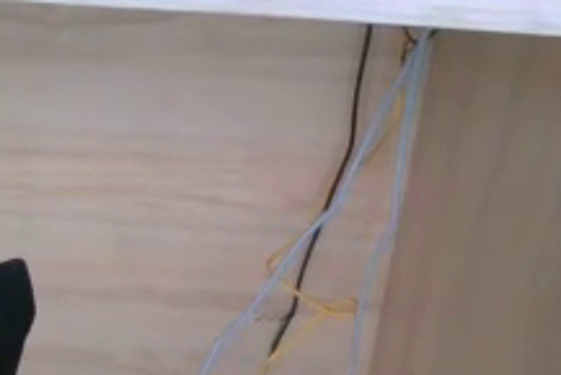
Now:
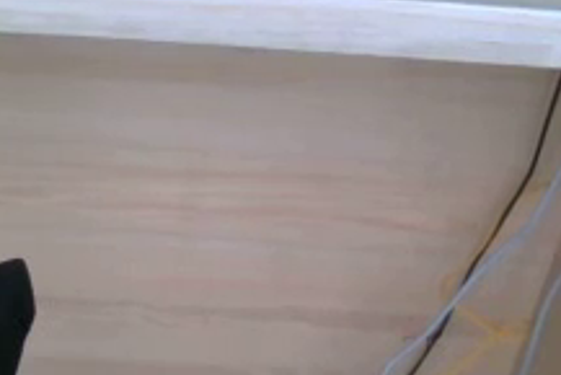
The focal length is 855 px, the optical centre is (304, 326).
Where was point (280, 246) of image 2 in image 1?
[117, 224]
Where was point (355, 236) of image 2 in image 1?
[190, 213]
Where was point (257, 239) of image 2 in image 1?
[93, 216]
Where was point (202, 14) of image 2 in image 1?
out of view
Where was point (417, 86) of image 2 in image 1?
[224, 59]
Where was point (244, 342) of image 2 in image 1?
[99, 322]
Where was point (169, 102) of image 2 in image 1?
out of view
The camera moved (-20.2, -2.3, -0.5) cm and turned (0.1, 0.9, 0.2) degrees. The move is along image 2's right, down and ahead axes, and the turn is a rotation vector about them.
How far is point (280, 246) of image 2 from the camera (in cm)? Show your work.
Match in image 1: (117, 224)
Lens distortion: small
Without the rotation = (117, 224) rotated by (-0.1, -0.9, -0.2) degrees = (103, 226)
Parallax in x = 103 − 280 = -177 px
Pixels from centre = 103 − 304 = -201 px
Depth = (focal length × move right − pixels from centre × move ahead) ÷ parallax = (855 × (-20.2) − (-201) × (-0.5)) ÷ (-177) = (-17271 − 100.5) ÷ (-177) = -17371.5 ÷ (-177) = 98.1 cm
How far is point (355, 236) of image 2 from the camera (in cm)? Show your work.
Match in image 1: (190, 213)
Lens distortion: small
Without the rotation = (190, 213) rotated by (-0.1, -0.9, -0.2) degrees = (176, 215)
Parallax in x = 176 − 355 = -179 px
Pixels from centre = 176 − 304 = -128 px
Depth = (focal length × move right − pixels from centre × move ahead) ÷ parallax = (855 × (-20.2) − (-128) × (-0.5)) ÷ (-179) = (-17271 − 64) ÷ (-179) = -17335 ÷ (-179) = 96.8 cm
